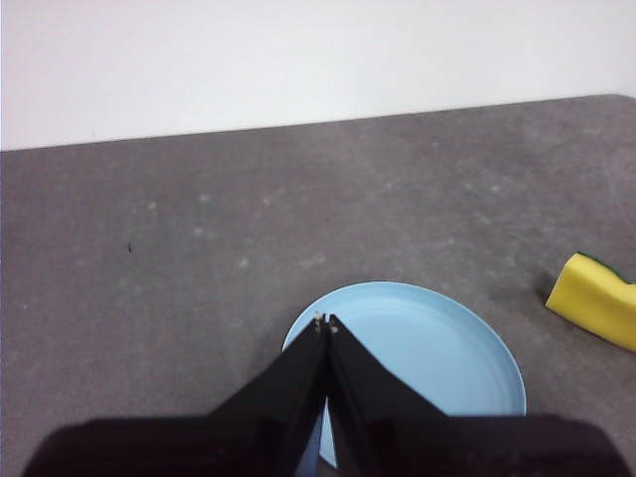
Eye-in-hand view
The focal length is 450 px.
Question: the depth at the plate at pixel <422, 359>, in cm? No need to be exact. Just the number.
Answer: 42

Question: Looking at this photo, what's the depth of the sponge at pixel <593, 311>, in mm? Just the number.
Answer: 446

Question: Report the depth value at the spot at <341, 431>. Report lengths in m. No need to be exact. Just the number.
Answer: 0.10

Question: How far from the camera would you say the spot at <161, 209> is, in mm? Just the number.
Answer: 581

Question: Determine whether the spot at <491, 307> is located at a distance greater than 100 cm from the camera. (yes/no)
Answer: No

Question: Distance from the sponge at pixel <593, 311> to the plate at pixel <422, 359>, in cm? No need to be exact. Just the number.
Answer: 18

